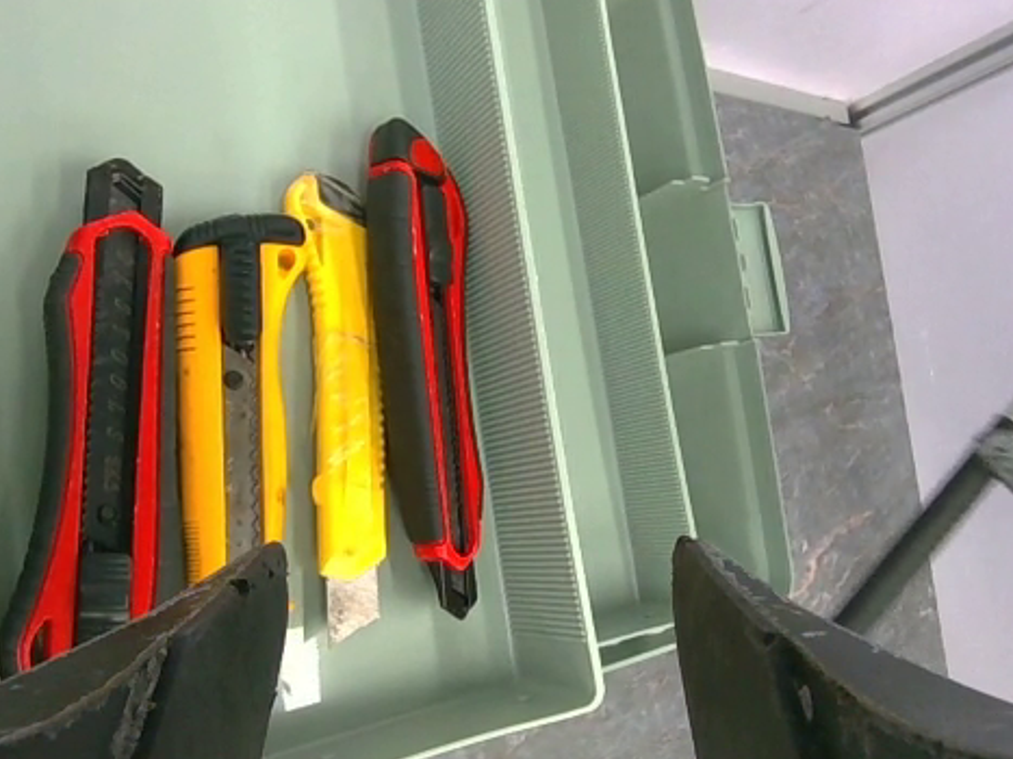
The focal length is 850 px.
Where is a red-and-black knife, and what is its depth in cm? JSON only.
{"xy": [417, 220], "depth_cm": 26.9}
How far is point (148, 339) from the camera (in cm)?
23.2
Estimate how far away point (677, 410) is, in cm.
56.4
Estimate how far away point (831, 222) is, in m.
0.779
